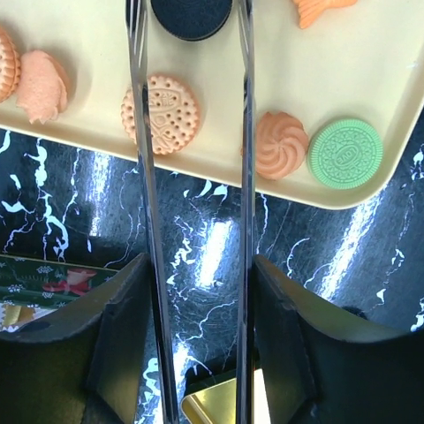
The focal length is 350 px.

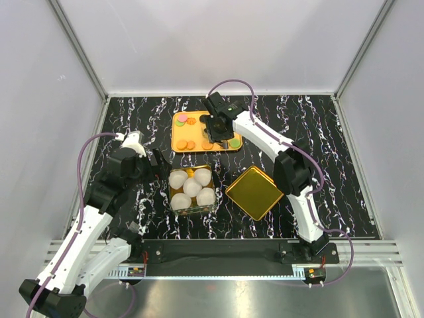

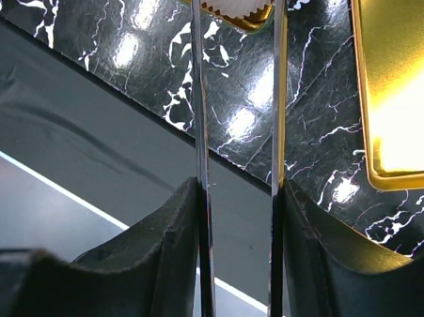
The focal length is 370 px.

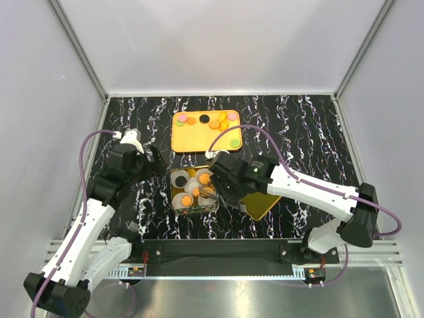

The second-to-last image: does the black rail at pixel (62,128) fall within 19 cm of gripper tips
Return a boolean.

false

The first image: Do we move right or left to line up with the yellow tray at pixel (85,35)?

Left, that's it.

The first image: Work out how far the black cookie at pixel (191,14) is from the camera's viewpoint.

It's about 19.0 cm away.

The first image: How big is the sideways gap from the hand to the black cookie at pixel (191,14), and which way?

That's 0.4 cm left.

